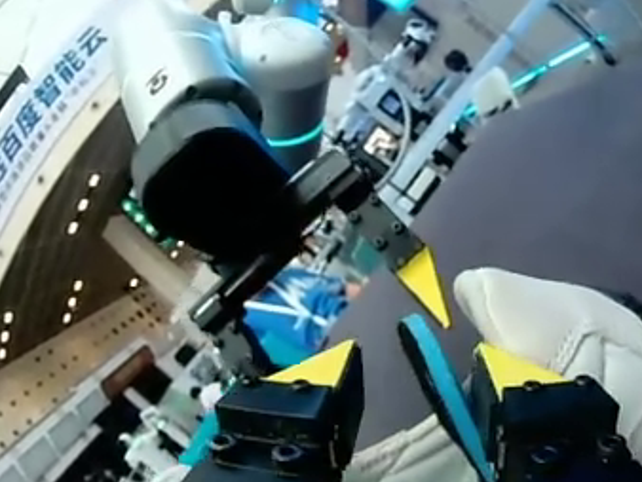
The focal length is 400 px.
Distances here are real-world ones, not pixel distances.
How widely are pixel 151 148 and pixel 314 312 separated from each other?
1374 mm

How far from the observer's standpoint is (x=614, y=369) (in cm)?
8.7

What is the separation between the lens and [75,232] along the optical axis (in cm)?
658.0

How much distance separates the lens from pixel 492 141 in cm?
73.6

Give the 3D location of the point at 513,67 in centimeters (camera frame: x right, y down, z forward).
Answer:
(193.2, -178.8, 350.3)

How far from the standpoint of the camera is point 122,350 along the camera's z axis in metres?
6.772

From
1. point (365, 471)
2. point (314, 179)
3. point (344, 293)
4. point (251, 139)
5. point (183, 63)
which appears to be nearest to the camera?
point (365, 471)

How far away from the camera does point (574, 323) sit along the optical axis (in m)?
0.095

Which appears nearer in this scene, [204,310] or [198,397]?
[204,310]

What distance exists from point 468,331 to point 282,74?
293mm

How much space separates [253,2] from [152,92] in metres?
0.447

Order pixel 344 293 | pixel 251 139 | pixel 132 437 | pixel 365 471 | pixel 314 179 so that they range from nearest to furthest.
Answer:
pixel 365 471, pixel 251 139, pixel 314 179, pixel 344 293, pixel 132 437

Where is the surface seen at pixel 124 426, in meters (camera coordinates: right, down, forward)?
(-3.352, 3.017, 5.510)

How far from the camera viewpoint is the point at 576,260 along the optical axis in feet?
0.846

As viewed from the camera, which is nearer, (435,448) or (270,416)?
(270,416)

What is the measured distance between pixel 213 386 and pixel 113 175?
418.3 cm

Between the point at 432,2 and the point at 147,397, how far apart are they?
7.294 m

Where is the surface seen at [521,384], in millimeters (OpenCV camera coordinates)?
(43, 34, 80)

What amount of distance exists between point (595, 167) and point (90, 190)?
7742 millimetres

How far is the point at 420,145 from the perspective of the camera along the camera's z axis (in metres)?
2.381

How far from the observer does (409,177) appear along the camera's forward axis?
231.9 cm

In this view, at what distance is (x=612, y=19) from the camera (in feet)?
6.042
